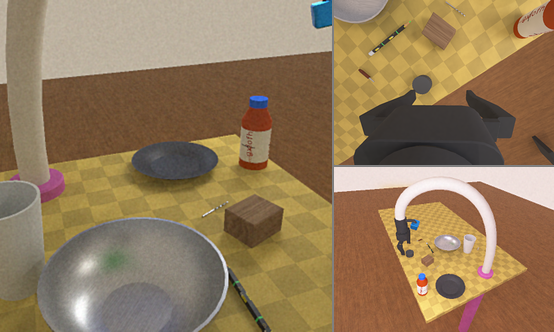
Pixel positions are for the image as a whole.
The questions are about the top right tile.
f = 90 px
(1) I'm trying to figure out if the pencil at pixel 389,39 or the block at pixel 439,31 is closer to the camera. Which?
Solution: block
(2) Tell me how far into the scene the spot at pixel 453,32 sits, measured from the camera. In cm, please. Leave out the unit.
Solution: 20.0
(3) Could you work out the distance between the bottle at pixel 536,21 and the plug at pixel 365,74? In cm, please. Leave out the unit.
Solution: 41.2
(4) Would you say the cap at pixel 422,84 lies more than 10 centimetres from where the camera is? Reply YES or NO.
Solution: YES.
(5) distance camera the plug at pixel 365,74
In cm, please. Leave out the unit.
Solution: 26.4
